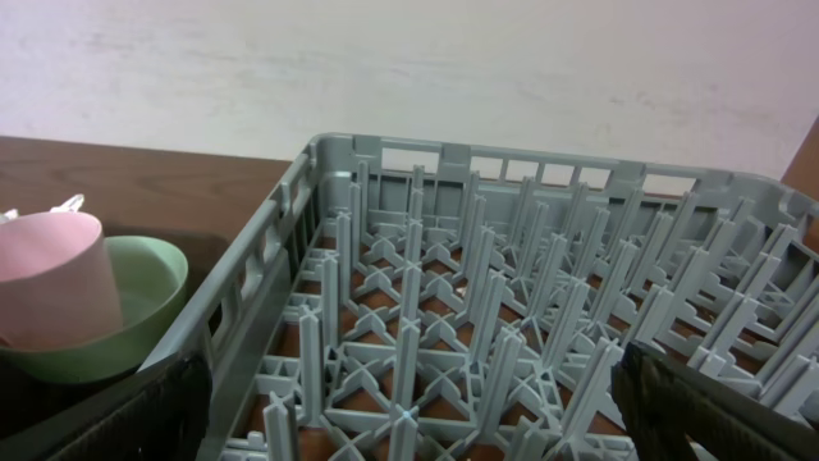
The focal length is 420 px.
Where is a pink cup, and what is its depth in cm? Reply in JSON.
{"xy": [60, 313], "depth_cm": 24.2}
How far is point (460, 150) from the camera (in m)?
0.443
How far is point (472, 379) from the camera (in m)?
0.286
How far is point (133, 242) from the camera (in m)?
0.328
